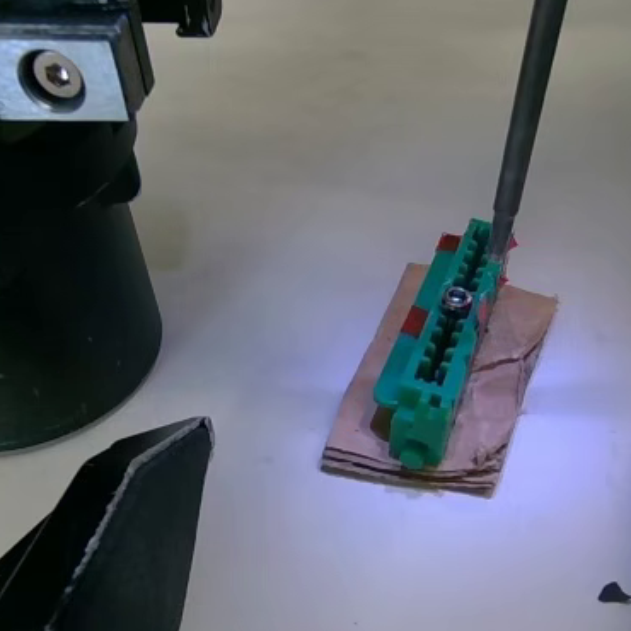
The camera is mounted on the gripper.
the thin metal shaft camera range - 4 inches
